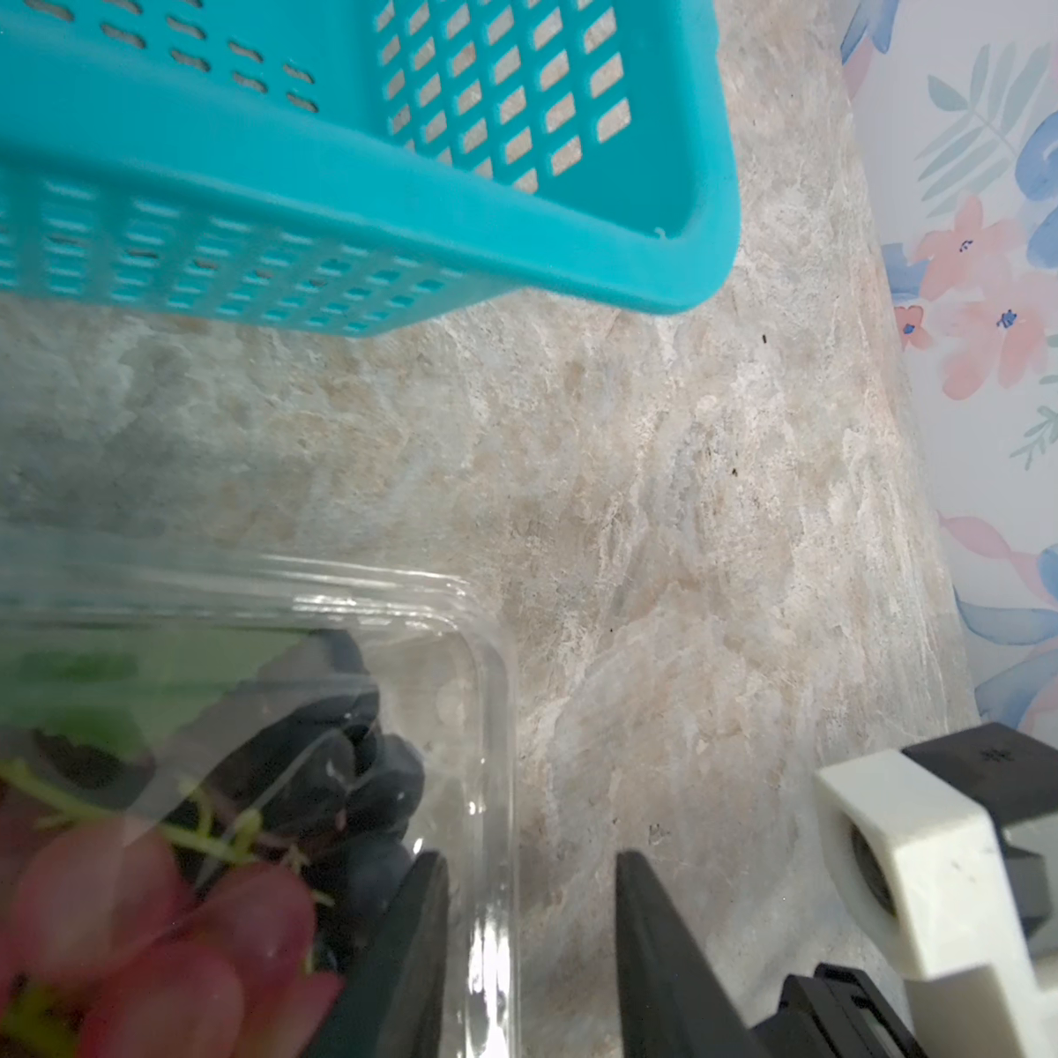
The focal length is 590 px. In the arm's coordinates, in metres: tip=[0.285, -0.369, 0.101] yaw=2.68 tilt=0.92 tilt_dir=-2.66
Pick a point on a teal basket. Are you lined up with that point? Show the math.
Teal basket: at (343, 167)
Going straight down, the gripper lands at: (343, 799)
Error right in the picture ≈ -0.045 m
Error up in the picture ≈ 0.085 m
Picture right, in the arm's axes = (cos(yaw), sin(yaw)) = (cos(2.68), sin(2.68)) = (-0.895, 0.445)
Picture up, in the arm's axes = (-sin(yaw), cos(yaw)) = (-0.445, -0.895)
Move = error right × picture right + error up × picture up = -0.045 × (-0.895, 0.445) + 0.085 × (-0.445, -0.895) = (0.002, -0.096) m
Goal = tip + move = (0.285, -0.369) + (0.002, -0.096) = (0.287, -0.465) m
Length of the move = √(0.002² + (-0.096)²) = 0.096 m
Lined up (within 0.02 m)? 0.096 ≥ 0.02, so no
